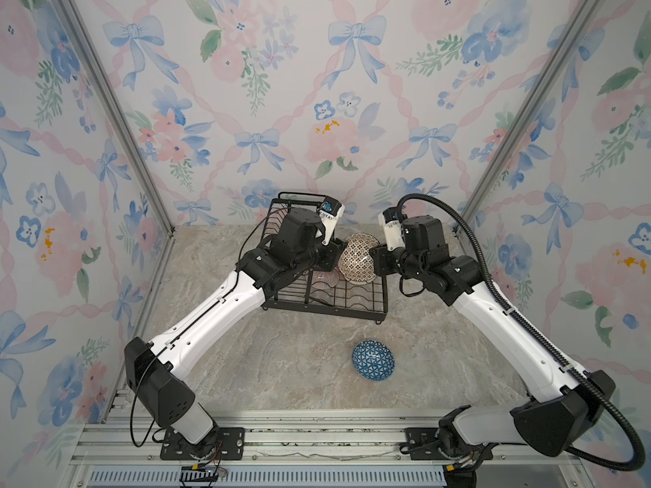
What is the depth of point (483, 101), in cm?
89.2
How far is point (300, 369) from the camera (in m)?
0.872
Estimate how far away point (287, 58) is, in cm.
81.3
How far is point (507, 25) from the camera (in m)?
0.754
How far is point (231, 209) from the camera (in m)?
1.193
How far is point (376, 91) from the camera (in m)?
0.874
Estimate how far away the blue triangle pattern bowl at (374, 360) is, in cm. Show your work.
Edges: (360, 374), (387, 346)
Real size ≈ 10.9 cm
Size in the image = √((387 − 360)² + (374 − 346)²) = 39 px
Focal length ≈ 300 px
Depth = focal length × real size ÷ size in the image = 300 × 10.9 ÷ 39 = 83.8 cm
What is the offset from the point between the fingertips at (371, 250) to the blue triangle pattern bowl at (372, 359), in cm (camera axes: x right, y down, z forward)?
3.2, 31.3, 11.4
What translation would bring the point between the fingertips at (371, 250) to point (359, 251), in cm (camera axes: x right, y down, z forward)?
-2.9, 0.2, 0.7
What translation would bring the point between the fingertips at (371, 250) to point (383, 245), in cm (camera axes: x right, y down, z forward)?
0.3, -0.9, -9.9
